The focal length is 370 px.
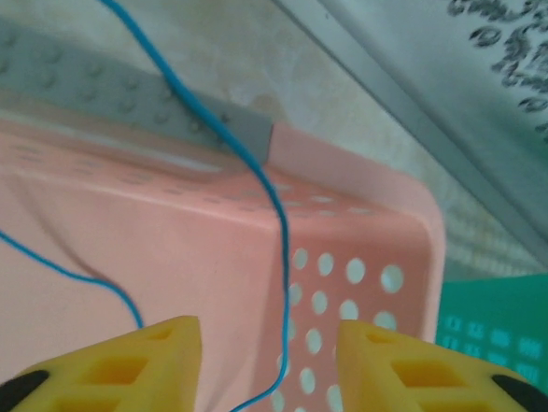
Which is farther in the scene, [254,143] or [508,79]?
[508,79]

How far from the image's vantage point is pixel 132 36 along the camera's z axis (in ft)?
0.47

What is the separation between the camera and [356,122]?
0.21 m

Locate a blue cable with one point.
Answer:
(278,208)

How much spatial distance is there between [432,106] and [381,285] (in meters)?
0.18

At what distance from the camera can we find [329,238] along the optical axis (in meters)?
0.14

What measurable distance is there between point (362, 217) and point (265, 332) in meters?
0.08

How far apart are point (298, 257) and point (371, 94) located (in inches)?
4.89

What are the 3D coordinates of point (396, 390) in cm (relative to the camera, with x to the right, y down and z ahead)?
(2.0, 3.0, 6.1)

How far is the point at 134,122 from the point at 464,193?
0.25 meters

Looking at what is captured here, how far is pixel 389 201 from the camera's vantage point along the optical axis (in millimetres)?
100

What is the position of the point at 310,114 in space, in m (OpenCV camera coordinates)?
(0.019, -0.047, 0.190)

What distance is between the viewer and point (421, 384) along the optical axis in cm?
7.5

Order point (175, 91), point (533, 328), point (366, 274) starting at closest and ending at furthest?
point (175, 91)
point (366, 274)
point (533, 328)

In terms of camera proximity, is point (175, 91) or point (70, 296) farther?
point (70, 296)

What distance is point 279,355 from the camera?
0.16 meters

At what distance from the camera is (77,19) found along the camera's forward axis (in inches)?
5.22

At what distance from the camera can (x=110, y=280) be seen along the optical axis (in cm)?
13.6
